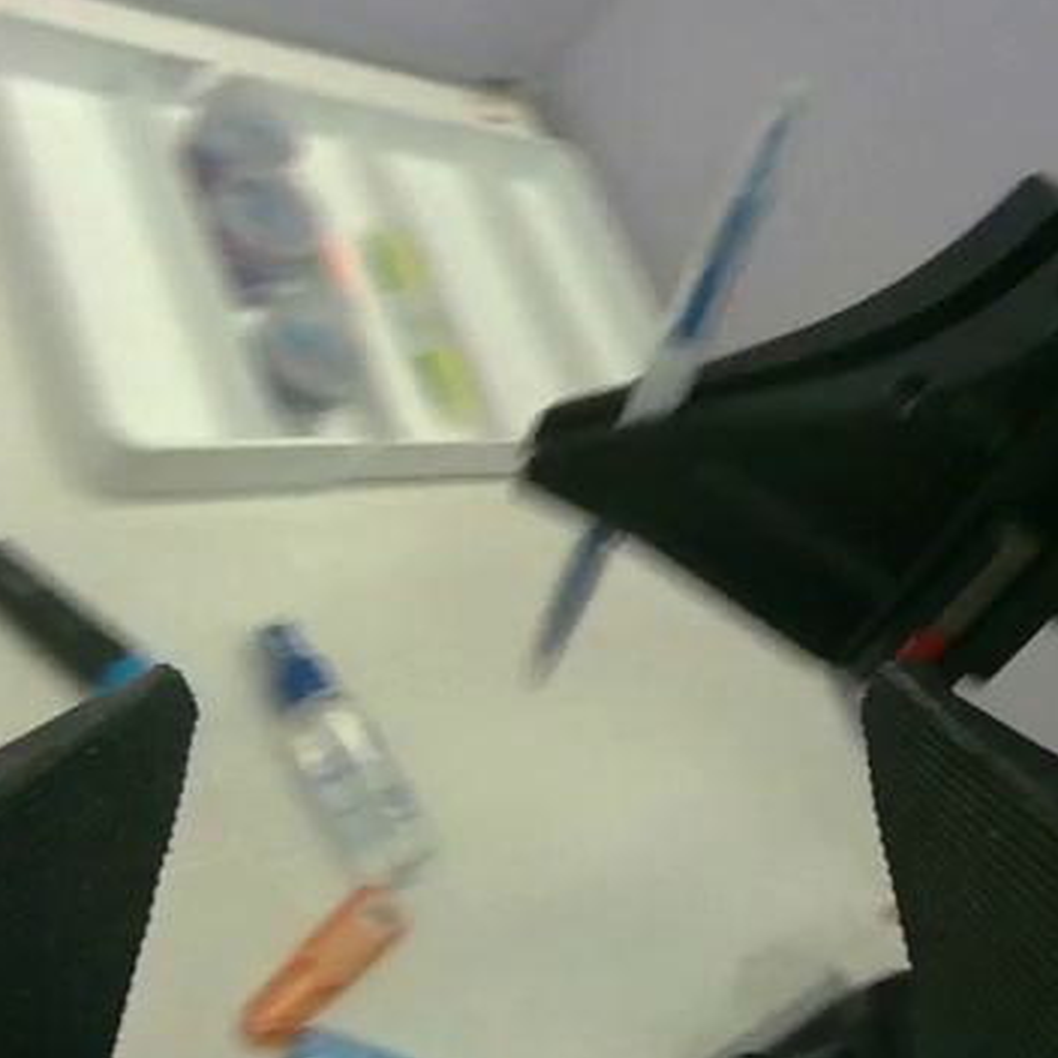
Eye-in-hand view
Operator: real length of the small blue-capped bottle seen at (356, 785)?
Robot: 13.4 centimetres
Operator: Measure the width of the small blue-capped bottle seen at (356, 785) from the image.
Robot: 4.2 centimetres
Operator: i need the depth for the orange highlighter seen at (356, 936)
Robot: 49.6 centimetres
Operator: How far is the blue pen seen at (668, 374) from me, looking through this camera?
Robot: 24.5 centimetres
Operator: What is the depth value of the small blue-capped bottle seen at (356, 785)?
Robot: 54.2 centimetres
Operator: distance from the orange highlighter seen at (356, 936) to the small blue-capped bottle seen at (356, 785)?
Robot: 7.2 centimetres
